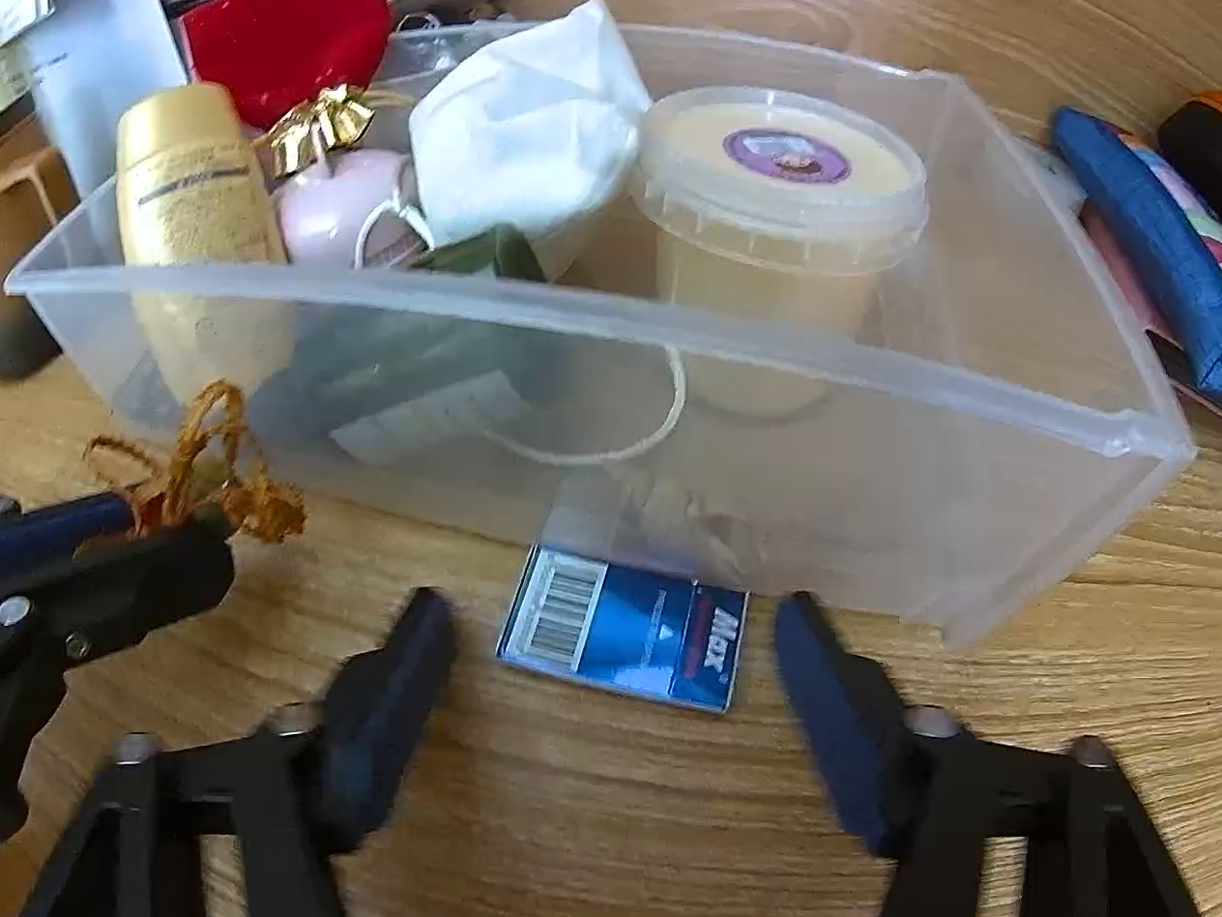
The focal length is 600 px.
[INFO] physical length of the small flat blue staple box at 626,635 (centimetres): 5
[INFO] Distance (the wooden table at 714,875, the small flat blue staple box at 626,635) (centimetres): 5
